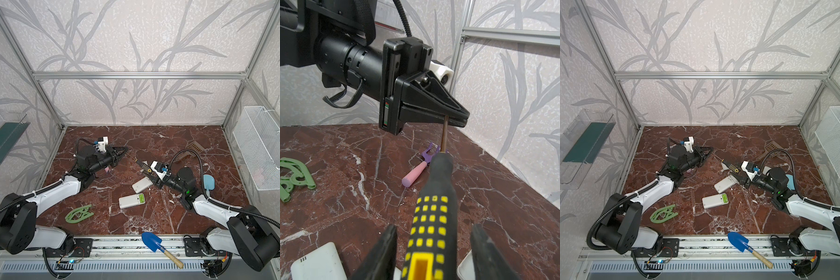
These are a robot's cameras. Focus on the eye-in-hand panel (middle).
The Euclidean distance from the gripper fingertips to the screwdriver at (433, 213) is 0.019 m.
